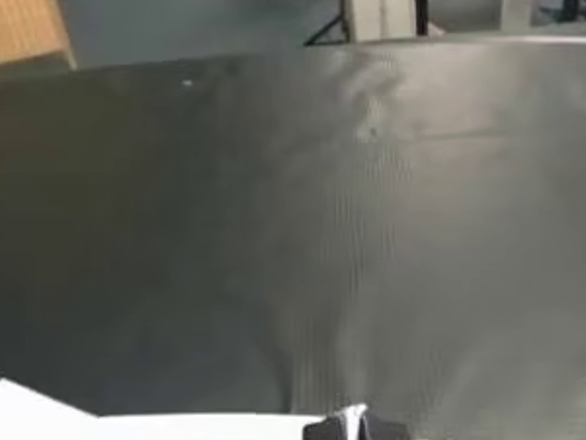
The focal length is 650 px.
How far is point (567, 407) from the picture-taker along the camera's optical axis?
0.219m

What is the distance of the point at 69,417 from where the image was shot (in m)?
0.244

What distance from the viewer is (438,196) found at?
1.081 feet

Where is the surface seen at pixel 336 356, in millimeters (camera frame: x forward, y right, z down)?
(253, 18, 55)

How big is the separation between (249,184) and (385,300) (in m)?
0.121

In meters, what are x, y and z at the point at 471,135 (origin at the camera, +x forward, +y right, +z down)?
(0.371, 0.103, -0.048)

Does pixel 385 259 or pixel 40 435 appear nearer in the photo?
pixel 40 435

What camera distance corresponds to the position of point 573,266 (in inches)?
10.83

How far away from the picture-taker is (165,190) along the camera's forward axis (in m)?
0.370

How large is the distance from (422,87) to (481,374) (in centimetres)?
23.8

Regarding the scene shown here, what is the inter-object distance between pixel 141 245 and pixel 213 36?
2.677m

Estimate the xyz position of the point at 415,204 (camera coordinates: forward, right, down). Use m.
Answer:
(0.328, 0.063, -0.008)

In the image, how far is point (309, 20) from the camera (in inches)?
112.98

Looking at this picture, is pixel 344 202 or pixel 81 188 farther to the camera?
pixel 81 188

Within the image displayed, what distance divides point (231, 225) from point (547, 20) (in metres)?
2.308

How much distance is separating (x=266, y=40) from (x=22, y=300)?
2562 millimetres

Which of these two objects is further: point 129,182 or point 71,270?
point 129,182

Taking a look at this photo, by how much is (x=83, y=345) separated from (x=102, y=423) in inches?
1.95

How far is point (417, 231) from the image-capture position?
30.9 cm

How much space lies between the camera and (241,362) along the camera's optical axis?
0.258 meters

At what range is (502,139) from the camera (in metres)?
0.363

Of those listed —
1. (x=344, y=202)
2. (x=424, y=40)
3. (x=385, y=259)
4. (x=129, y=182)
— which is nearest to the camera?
(x=385, y=259)

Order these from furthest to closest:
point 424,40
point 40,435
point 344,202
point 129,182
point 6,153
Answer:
point 424,40
point 6,153
point 129,182
point 344,202
point 40,435
